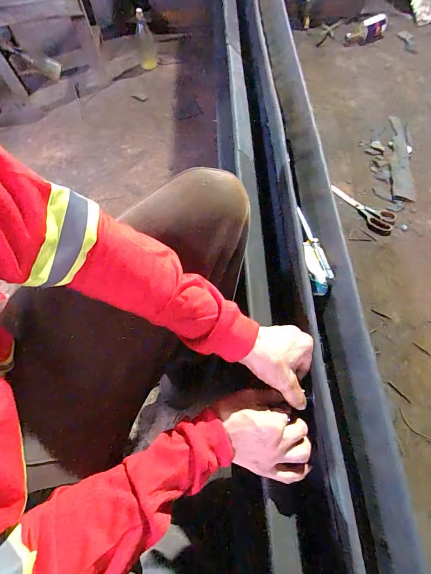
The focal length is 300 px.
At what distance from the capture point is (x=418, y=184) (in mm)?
970

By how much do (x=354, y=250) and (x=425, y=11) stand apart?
3.937 feet

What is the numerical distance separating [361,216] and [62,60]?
4.190ft

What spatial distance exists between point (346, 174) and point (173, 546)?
0.993m

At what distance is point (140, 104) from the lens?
114.4cm

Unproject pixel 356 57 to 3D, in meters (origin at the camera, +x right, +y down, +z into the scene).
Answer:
(0.579, -0.944, 1.237)

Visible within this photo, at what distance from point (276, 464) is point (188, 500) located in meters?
0.314

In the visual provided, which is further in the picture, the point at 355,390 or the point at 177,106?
the point at 177,106

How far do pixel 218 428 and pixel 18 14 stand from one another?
1.386 meters

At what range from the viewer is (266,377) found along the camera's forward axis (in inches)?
13.42

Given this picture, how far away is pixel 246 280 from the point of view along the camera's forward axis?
49.7 centimetres

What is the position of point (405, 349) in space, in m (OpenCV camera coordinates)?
(0.450, 0.148, 0.714)

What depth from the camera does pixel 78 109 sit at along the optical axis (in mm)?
1170

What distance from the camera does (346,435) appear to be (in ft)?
1.301

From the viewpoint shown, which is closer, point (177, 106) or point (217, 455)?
point (217, 455)

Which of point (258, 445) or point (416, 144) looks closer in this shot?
point (258, 445)

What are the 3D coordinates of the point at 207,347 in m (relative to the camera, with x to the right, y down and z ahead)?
(-0.009, 0.068, 0.342)

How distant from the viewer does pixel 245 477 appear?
587 mm

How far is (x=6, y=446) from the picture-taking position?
0.251m

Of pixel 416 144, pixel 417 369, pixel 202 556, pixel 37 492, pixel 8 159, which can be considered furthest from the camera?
pixel 416 144

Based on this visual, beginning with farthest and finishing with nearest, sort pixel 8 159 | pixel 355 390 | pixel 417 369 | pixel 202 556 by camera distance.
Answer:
pixel 417 369 > pixel 202 556 > pixel 355 390 > pixel 8 159

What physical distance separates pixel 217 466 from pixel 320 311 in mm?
267

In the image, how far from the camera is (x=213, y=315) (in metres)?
0.319
